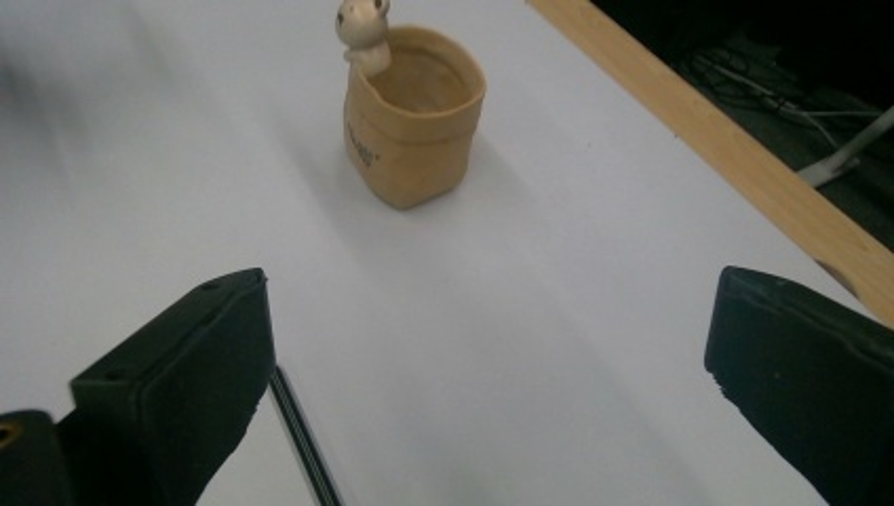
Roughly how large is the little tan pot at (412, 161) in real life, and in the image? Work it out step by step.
Real size ≈ 10.3 cm
Edge pixels: (388, 203), (430, 31)
Apparent size = √((430 - 388)² + (203 - 31)²) = 177 px
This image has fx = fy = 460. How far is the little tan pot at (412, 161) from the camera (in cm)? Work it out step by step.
Distance from the camera = focal length × real size / apparent size = 460 × 10.3 / 177 = 26.8 cm
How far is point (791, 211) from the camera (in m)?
0.37
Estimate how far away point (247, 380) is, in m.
0.08
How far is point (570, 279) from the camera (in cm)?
28.3
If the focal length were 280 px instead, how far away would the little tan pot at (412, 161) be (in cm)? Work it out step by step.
Distance from the camera = focal length × real size / apparent size = 280 × 10.3 / 177 = 16.3 cm
